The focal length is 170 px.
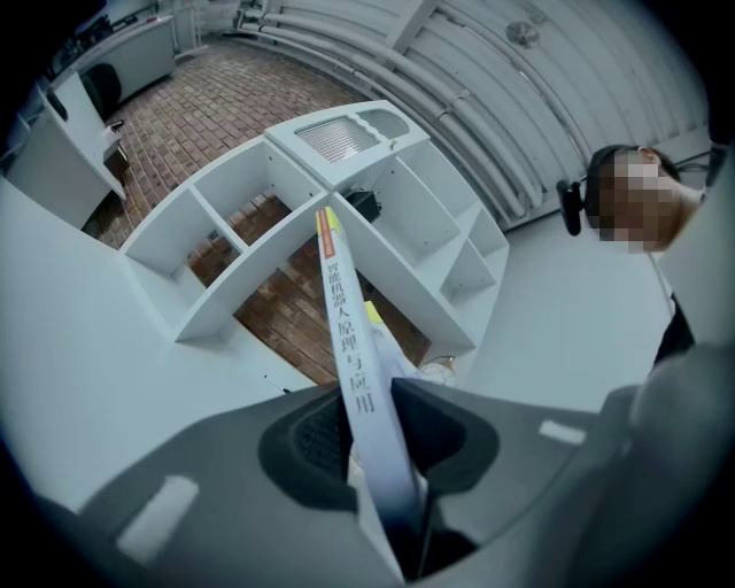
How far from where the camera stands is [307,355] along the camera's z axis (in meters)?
0.39

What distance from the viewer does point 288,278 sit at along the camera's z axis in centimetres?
39.9

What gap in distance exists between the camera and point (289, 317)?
391mm

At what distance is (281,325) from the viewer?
381mm
